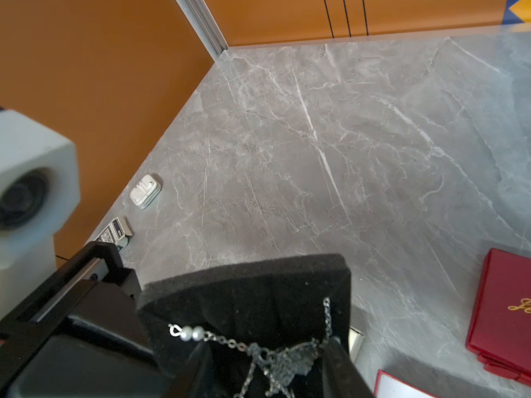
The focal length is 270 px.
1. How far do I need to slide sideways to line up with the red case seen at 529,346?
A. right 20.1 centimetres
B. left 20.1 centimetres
A
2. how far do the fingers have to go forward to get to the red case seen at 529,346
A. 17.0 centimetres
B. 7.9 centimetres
B
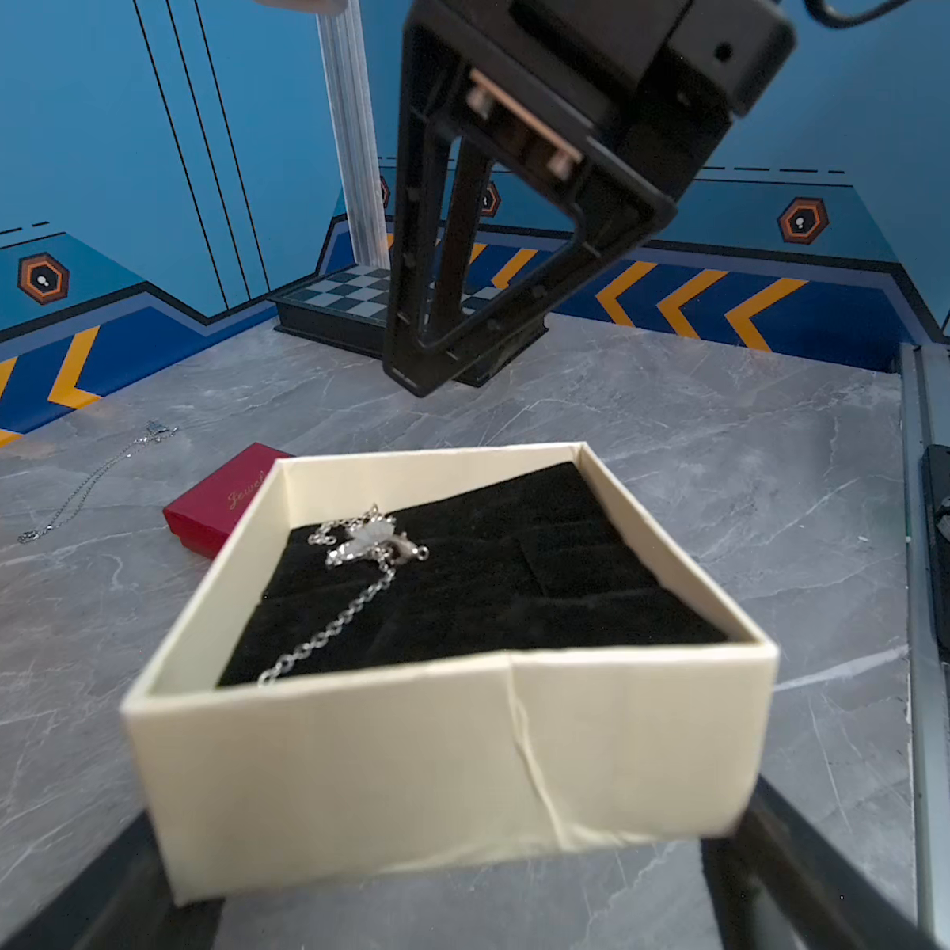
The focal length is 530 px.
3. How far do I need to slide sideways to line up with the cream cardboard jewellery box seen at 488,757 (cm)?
right 0.2 centimetres
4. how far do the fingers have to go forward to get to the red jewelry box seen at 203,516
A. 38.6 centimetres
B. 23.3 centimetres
B
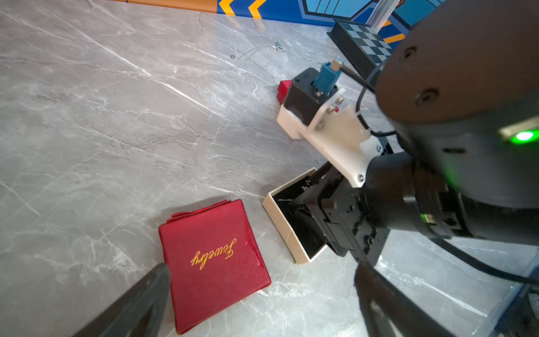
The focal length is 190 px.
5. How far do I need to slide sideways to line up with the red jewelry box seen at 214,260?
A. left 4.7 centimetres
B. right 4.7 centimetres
A
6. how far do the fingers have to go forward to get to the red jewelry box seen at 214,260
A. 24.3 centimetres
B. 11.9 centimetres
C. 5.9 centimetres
C
